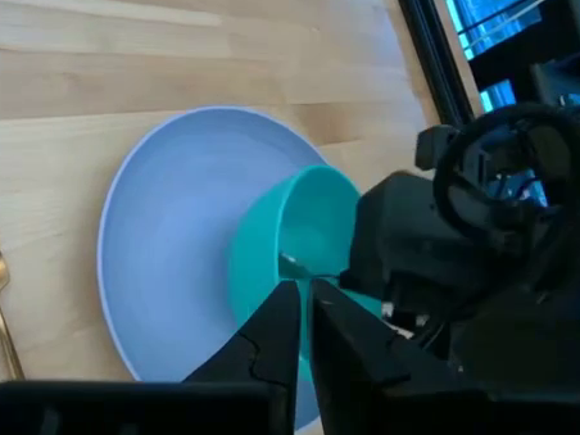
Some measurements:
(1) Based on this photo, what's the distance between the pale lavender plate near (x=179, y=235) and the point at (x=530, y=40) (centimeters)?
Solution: approx 83 centimetres
